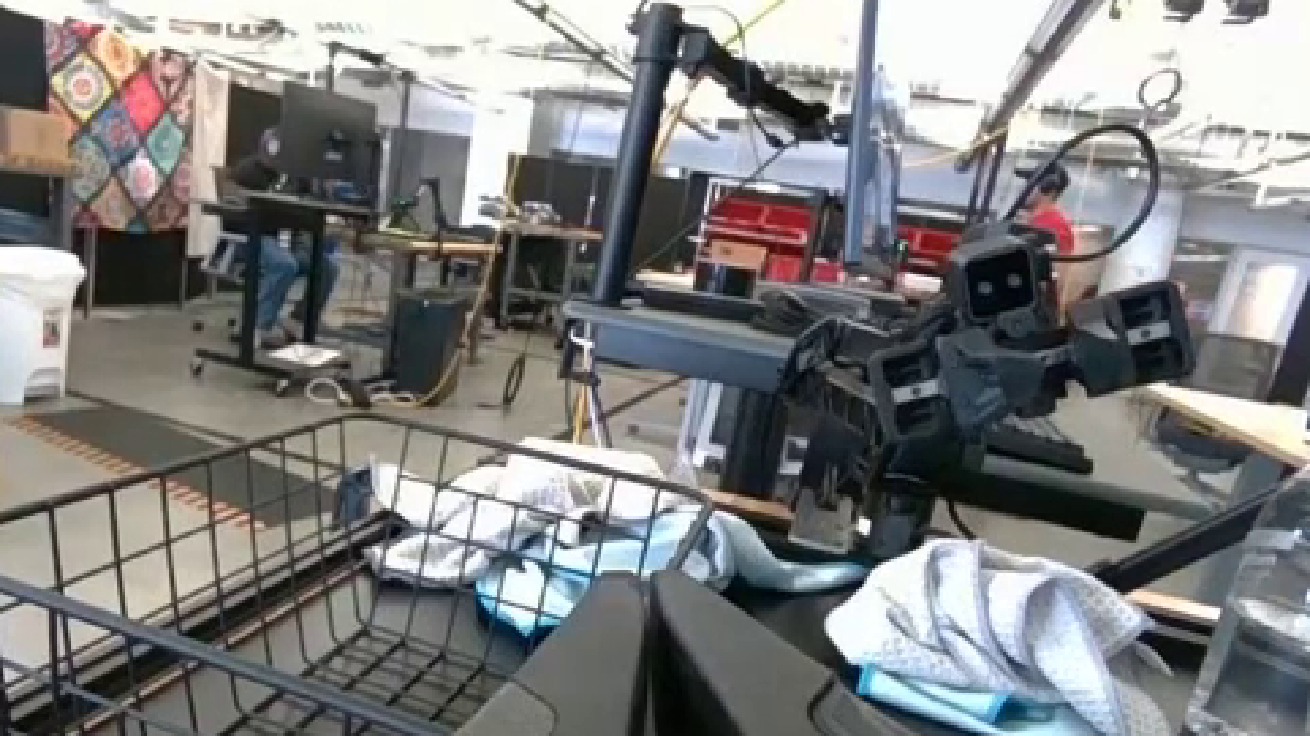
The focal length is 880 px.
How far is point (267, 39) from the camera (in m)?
5.369
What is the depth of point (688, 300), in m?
1.276
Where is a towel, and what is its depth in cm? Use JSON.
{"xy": [985, 620], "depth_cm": 52.7}
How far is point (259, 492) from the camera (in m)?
2.980
